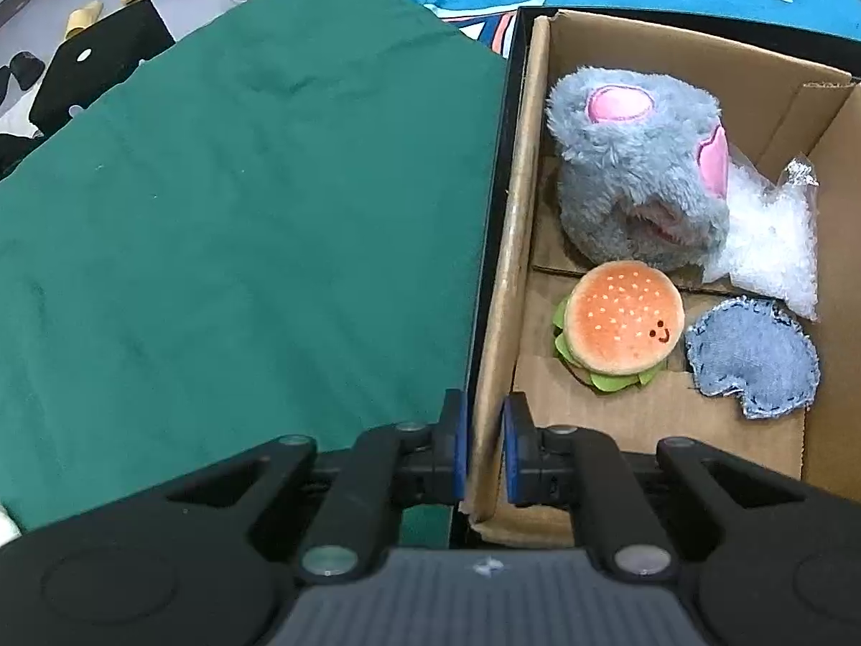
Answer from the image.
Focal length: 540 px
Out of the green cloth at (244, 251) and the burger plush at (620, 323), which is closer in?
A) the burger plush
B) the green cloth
A) the burger plush
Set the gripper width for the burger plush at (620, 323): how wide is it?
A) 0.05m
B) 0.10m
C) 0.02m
A) 0.05m
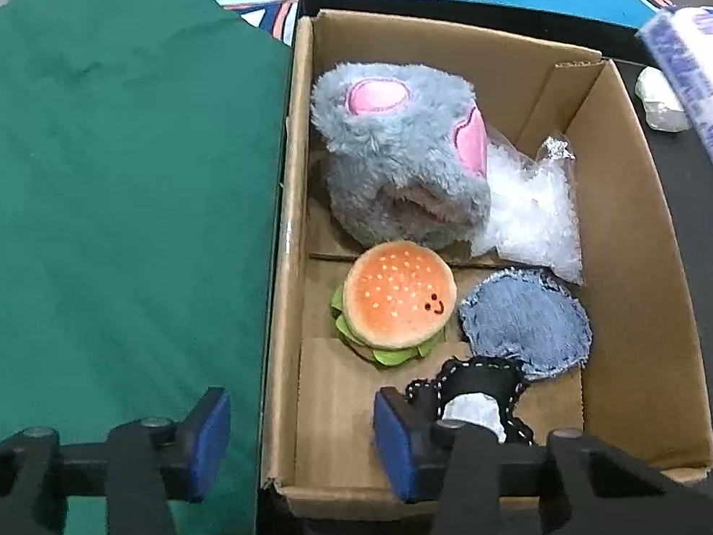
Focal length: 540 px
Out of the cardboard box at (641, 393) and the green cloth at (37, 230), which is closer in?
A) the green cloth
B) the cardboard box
B) the cardboard box
